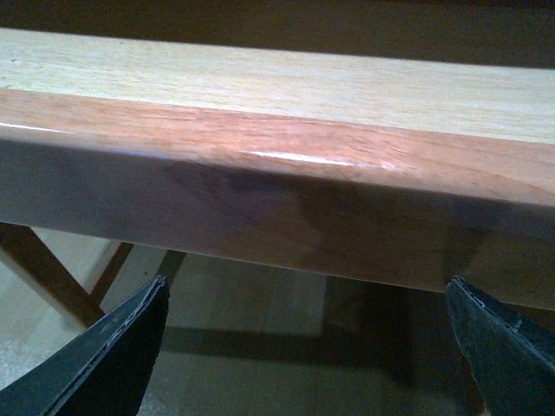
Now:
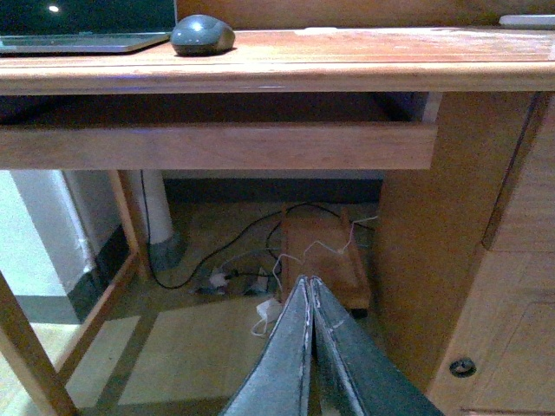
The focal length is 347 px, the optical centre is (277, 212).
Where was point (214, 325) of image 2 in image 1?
hidden
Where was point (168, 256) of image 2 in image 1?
hidden
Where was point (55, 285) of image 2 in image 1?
hidden
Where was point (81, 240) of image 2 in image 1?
hidden
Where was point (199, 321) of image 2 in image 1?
hidden
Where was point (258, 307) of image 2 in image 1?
hidden
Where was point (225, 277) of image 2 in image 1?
hidden
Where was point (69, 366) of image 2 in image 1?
[105, 278]
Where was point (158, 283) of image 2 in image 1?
hidden
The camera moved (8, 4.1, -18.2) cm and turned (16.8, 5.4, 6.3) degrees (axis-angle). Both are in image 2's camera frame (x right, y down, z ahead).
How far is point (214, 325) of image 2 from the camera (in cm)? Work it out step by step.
Match in image 1: hidden, so can't triangulate
Depth ~ 106.2 cm
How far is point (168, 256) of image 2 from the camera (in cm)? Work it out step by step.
Match in image 1: hidden, so can't triangulate
Depth ~ 126.3 cm
